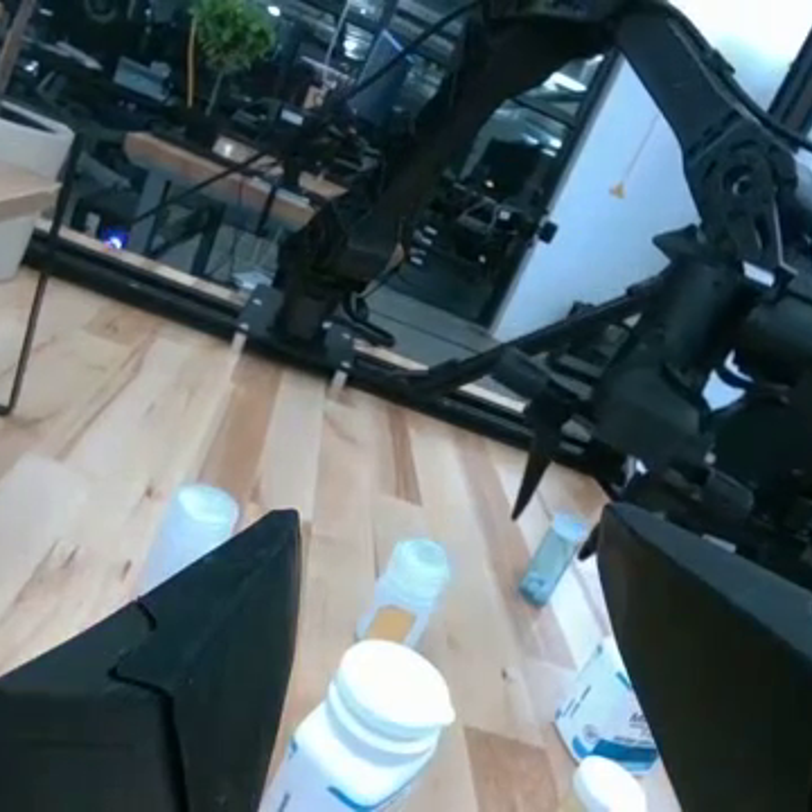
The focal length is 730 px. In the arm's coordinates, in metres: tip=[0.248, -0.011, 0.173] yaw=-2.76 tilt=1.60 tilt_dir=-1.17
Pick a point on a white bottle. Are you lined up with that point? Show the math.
White bottle: pixel (416, 574)
Going straight down, the gripper lands: below the image
Error right in the image ≈ 0.058 m
Error up in the image ≈ 0.221 m
Image right, in the arm's axes = (cos(yaw), sin(yaw)) = (cos(-2.76), sin(-2.76)) = (-0.928, -0.372)
Image up, in the arm's axes = (-sin(yaw), cos(yaw)) = (0.372, -0.928)
Move = error right × image right + error up × image up = 0.058 × (-0.928, -0.372) + 0.221 × (0.372, -0.928) = (0.028, -0.227) m
New position = tip + move = (0.248, -0.011) + (0.028, -0.227) = (0.276, -0.238) m
Length of the move = √(0.028² + (-0.227)²) = 0.229 m
Lined up (within 0.02 m)? 0.229 ≥ 0.02, so no
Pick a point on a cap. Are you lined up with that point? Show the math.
Cap: pixel (596, 777)
Going straight down, the gripper lands: below the image
Error right in the image ≈ 0.125 m
Error up in the image ≈ 0.117 m
Image right, in the arm's axes = (cos(yaw), sin(yaw)) = (cos(-2.76), sin(-2.76)) = (-0.928, -0.372)
Image up, in the arm's axes = (-sin(yaw), cos(yaw)) = (0.372, -0.928)
Move = error right × image right + error up × image up = 0.125 × (-0.928, -0.372) + 0.117 × (0.372, -0.928) = (-0.072, -0.155) m
New position = tip + move = (0.248, -0.011) + (-0.072, -0.155) = (0.176, -0.166) m
Length of the move = √((-0.072)² + (-0.155)²) = 0.171 m
Lined up (within 0.02 m)? 0.171 ≥ 0.02, so no
